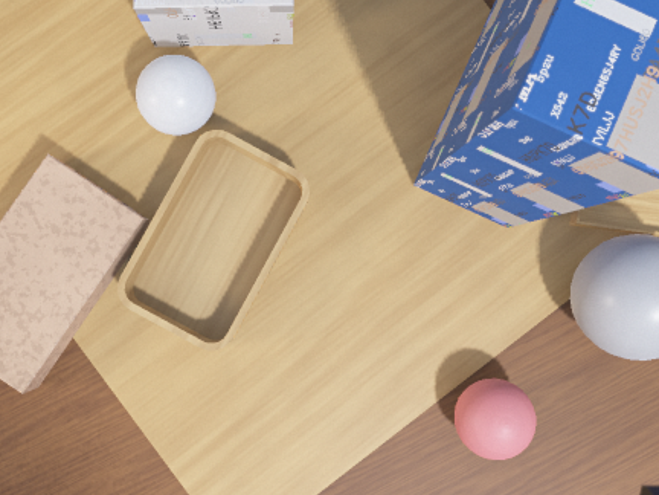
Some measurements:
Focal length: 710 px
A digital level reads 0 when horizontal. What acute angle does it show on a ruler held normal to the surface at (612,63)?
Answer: 90°
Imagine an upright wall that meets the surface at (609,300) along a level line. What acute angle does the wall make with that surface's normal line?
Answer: 50°
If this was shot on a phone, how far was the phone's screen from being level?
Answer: 5°
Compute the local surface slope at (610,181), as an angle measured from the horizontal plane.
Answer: 90°
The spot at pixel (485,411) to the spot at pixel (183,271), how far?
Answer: 18.0 centimeters
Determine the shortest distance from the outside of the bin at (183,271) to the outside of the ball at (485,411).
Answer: 12.4 centimeters
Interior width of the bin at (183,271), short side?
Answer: 6.1 centimeters
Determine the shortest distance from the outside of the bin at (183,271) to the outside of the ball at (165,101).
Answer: 0.5 centimeters
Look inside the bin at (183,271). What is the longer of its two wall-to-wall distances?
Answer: 10.1 centimeters
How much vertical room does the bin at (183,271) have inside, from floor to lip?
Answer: 2.1 centimeters
